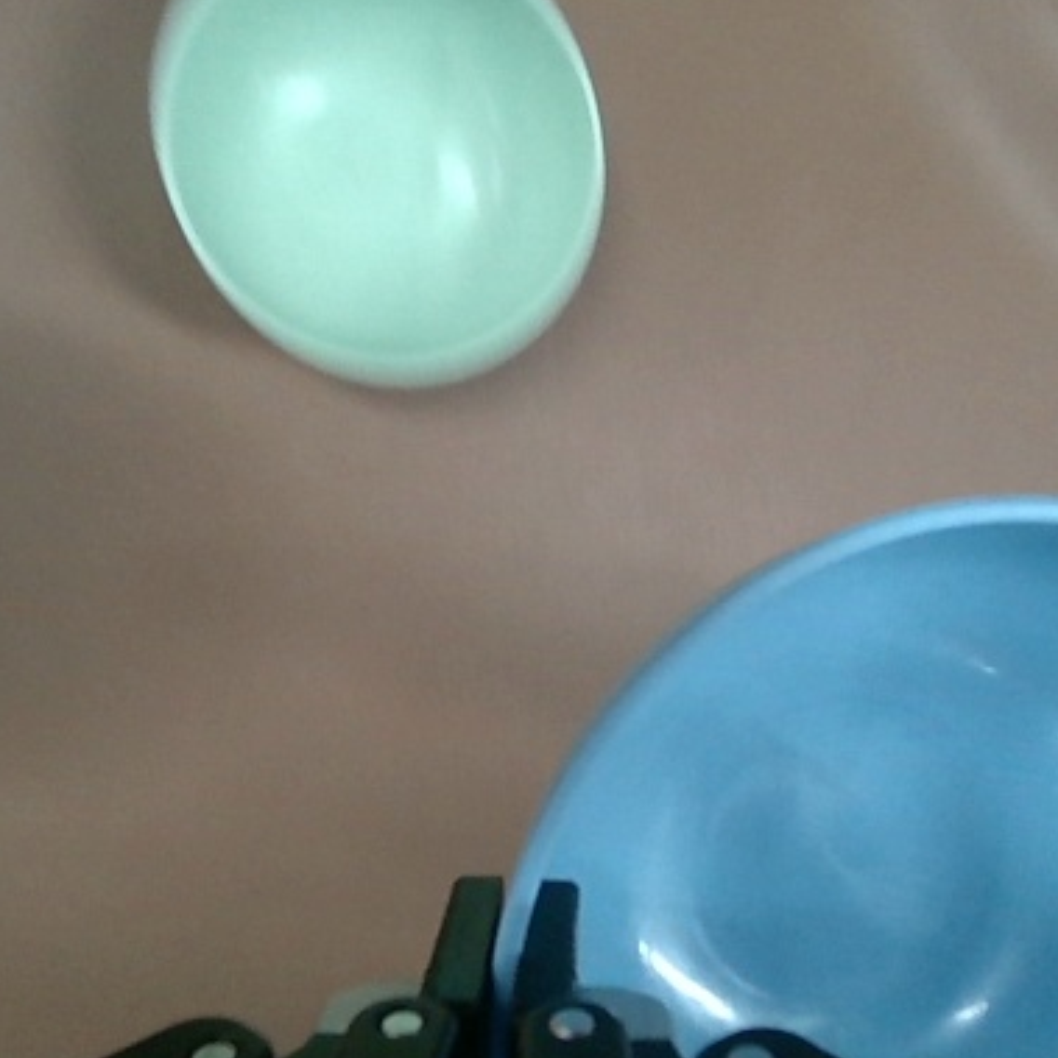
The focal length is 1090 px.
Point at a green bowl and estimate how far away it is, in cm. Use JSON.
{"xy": [378, 127], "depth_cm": 36.2}
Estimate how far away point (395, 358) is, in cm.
34.2
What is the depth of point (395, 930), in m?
0.424
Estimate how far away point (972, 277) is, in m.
0.475
